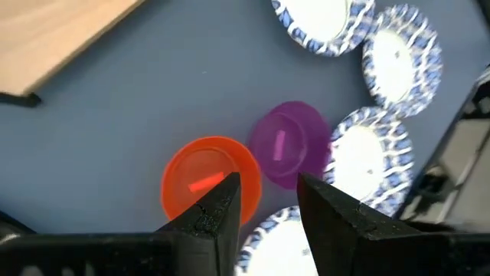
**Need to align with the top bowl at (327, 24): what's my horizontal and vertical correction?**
right: 117 millimetres and up: 96 millimetres

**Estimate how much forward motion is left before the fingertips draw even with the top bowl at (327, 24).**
about 339 millimetres

